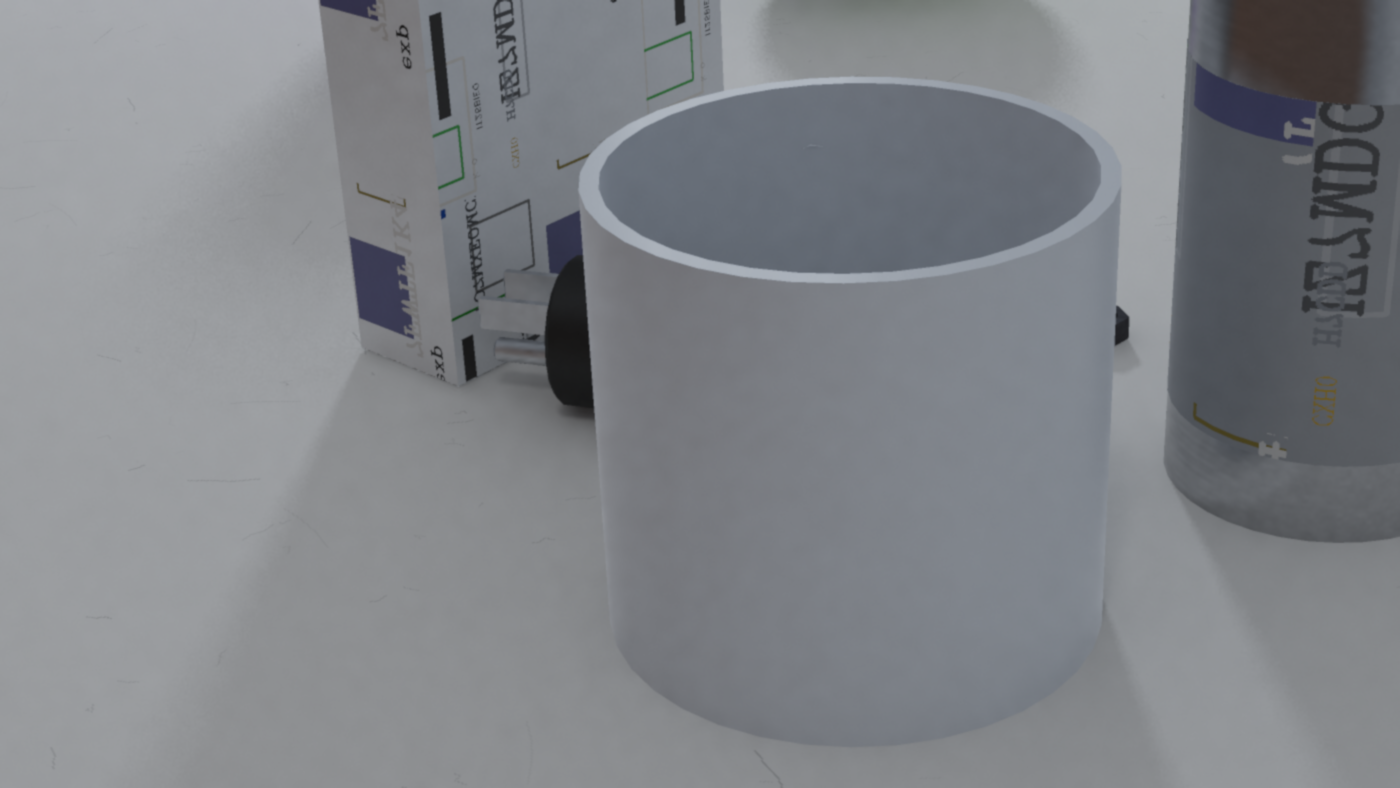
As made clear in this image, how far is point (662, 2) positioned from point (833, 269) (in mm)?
100

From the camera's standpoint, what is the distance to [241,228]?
53.4 centimetres

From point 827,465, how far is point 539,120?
0.15 meters

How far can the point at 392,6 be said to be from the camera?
42.5 cm

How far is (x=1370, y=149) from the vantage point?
35.8 cm

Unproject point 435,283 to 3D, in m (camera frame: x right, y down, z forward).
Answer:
(-0.052, -0.022, 0.448)

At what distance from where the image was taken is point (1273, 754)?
0.34 meters

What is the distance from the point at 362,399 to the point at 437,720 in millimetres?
113

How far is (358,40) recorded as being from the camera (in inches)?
17.15

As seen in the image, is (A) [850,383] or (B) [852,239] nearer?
(A) [850,383]

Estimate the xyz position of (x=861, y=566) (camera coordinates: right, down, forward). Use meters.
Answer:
(0.023, 0.025, 0.331)

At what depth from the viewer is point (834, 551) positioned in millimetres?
330

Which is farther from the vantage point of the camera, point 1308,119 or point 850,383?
point 1308,119

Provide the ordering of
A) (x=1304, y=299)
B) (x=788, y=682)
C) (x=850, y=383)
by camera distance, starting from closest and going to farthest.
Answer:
(x=850, y=383), (x=788, y=682), (x=1304, y=299)

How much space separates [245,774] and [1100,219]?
15.2 centimetres

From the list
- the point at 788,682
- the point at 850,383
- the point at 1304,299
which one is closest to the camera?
the point at 850,383

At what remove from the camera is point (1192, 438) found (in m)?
0.40

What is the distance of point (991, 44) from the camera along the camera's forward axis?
2.053 feet

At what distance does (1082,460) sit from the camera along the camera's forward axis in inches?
13.48

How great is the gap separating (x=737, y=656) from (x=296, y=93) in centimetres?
31.7

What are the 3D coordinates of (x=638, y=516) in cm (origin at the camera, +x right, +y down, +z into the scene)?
(-0.9, 1.9, 34.8)

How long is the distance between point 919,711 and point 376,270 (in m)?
0.17

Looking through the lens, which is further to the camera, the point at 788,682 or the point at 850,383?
the point at 788,682
